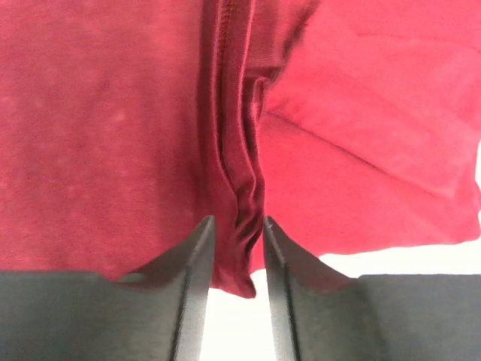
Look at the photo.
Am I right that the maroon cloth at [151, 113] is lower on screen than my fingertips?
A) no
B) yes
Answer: A
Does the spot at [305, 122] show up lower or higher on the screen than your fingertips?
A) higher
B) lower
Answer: A
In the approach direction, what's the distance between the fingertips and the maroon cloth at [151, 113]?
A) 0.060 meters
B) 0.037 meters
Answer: B
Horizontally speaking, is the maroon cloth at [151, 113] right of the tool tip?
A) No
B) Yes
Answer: A
